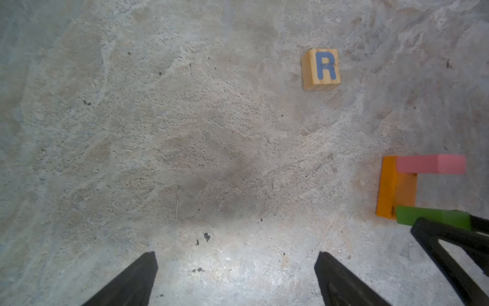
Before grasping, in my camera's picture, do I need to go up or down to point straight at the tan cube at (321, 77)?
up
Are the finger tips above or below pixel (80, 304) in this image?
above
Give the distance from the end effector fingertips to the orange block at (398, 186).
6.9 inches
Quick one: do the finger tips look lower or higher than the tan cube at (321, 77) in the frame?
lower
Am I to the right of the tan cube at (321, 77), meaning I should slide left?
no
